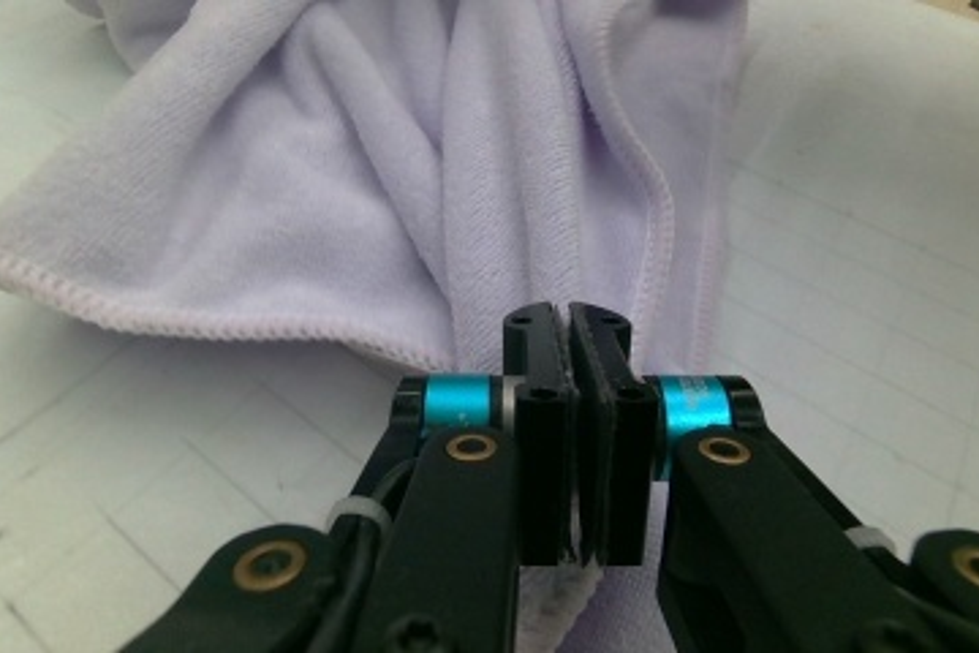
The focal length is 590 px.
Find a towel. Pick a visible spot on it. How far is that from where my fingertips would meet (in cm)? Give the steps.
Where the fingertips would meet: at (557, 359), depth ≈ 11.2 cm
Towel: at (365, 170), depth ≈ 16.2 cm
Forward = object depth - fingertip depth = 16.2 - 11.2 = 5.0 cm
Right of the fingertips ≈ -4.8 cm
Down from the fingertips ≈ -4.9 cm
Total distance = sqrt(forward^2 + right^2 + down^2) = sqrt(5.0^2 + (-4.8)^2 + (-4.9)^2) = 8.5 cm
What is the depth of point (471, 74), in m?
0.16
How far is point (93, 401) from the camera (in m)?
0.13
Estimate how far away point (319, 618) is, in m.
0.05
